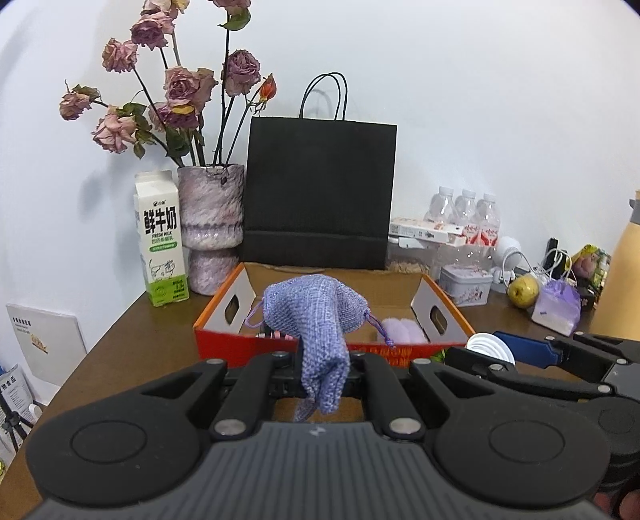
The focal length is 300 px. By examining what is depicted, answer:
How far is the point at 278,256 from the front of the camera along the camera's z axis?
1.714 ft

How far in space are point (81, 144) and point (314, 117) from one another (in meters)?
0.58

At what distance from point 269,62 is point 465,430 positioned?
654 mm

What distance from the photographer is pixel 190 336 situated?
408mm

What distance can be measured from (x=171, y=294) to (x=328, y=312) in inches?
18.03

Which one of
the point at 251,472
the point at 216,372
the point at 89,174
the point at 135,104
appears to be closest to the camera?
the point at 251,472

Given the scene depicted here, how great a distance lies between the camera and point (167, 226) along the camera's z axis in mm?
456

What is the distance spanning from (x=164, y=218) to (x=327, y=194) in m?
0.28

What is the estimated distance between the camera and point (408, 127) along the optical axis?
564 millimetres

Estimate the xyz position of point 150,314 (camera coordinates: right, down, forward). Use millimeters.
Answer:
(-290, 82, 453)

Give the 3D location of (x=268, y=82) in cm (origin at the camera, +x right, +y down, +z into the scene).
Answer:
(-6.5, -24.2, 33.4)

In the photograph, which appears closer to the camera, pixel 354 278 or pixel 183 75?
pixel 183 75

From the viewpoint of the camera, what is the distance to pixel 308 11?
461mm

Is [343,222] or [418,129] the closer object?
[343,222]

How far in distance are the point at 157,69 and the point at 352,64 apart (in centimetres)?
42.8

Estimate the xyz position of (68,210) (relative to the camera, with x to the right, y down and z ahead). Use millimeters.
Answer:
(-646, -145, 560)

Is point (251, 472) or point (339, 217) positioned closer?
point (251, 472)

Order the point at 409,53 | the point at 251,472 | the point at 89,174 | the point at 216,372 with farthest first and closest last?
the point at 89,174
the point at 409,53
the point at 216,372
the point at 251,472

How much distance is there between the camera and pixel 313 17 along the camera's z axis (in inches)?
18.39

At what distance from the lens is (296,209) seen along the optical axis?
0.50 m

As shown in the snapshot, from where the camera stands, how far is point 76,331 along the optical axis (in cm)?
66.6

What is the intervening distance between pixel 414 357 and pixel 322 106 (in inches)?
19.50

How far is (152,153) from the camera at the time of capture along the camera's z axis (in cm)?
54.5
